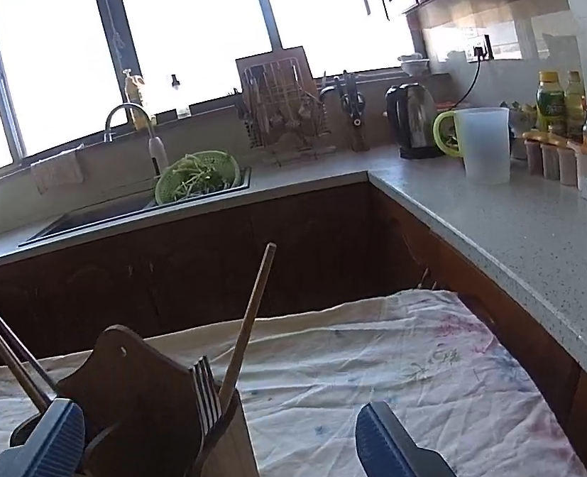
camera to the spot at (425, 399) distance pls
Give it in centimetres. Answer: 39.9 cm
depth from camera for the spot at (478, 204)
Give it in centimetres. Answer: 77.2 cm
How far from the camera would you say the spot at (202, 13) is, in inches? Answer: 69.0 in
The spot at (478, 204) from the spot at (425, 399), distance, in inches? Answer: 19.1 in
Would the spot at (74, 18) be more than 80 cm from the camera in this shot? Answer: yep
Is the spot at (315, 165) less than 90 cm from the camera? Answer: nope
